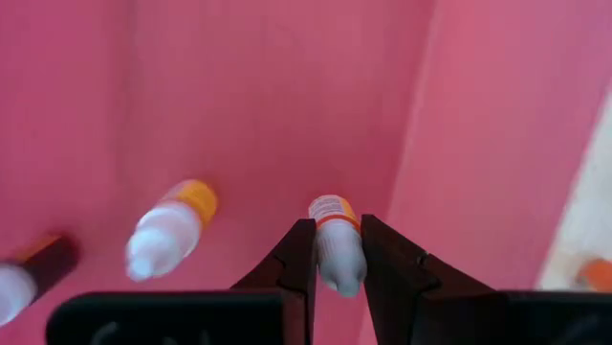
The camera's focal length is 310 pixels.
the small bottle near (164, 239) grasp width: 0.016 meters
